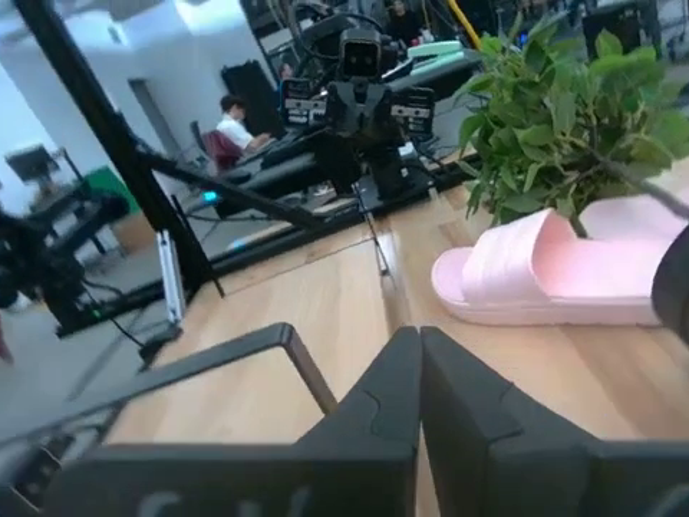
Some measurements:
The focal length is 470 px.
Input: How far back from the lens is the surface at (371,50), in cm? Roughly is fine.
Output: About 56 centimeters.
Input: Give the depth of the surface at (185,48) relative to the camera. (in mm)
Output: About 4751 millimeters.
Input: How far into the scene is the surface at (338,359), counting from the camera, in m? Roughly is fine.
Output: About 0.35 meters.
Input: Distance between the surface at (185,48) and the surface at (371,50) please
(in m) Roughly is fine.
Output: About 4.85 meters.
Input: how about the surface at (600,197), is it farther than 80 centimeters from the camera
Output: No.
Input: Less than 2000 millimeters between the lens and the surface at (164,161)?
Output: Yes.
